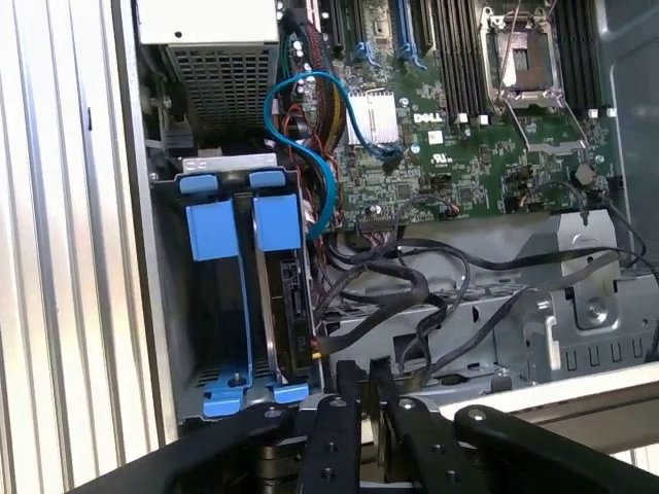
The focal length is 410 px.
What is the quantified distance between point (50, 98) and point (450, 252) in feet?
1.164

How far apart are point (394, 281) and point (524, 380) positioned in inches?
5.51

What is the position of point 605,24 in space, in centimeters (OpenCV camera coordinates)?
(26.9, -22.2, 39.2)

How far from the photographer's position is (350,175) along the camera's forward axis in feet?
1.125

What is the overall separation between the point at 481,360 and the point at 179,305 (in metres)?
0.196

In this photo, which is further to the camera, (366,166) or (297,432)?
(366,166)

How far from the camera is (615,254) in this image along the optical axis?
0.878ft

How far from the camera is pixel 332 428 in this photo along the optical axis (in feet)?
0.323

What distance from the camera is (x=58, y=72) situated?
0.320 m

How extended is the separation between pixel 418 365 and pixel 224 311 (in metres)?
0.157

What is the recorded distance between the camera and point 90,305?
0.317m

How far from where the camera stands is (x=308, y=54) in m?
0.275

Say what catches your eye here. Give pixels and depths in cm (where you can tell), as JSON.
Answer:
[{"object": "disk", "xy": [272, 298], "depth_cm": 20.0}, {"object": "blue cable", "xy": [328, 188]}, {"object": "loose black wires", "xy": [412, 293]}]

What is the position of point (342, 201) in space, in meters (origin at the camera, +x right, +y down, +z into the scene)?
(0.011, -0.043, 0.342)

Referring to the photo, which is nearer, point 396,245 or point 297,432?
point 297,432

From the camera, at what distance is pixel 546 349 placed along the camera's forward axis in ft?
0.727

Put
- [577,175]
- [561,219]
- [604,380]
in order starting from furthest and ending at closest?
[577,175], [561,219], [604,380]

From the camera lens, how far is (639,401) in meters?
0.216
